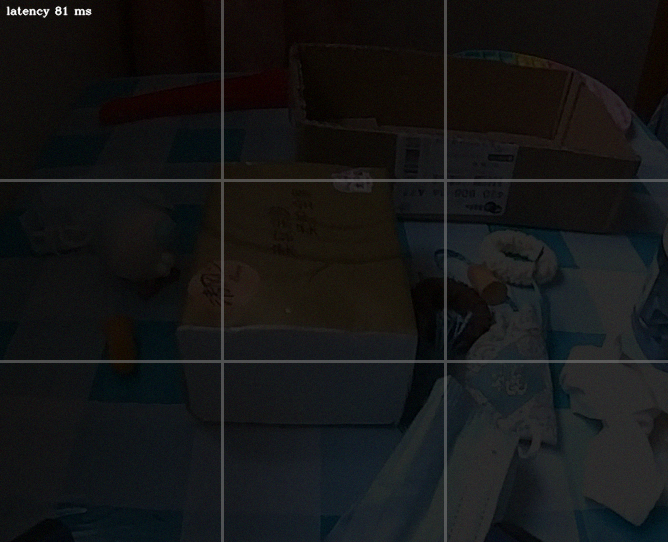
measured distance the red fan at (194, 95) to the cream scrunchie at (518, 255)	30.8cm
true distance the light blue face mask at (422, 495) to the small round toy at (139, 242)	19.8cm
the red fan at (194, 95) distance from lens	52.7cm
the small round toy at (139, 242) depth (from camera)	32.6cm
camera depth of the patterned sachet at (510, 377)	28.4cm
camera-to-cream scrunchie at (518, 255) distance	39.2cm
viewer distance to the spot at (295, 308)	24.9cm
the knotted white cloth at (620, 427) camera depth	25.9cm
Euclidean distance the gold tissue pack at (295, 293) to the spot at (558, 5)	121.9cm
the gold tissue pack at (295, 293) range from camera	25.6cm
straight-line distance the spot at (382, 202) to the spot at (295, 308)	9.1cm
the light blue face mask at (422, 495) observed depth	22.4cm
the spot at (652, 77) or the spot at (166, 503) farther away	The spot at (652, 77)
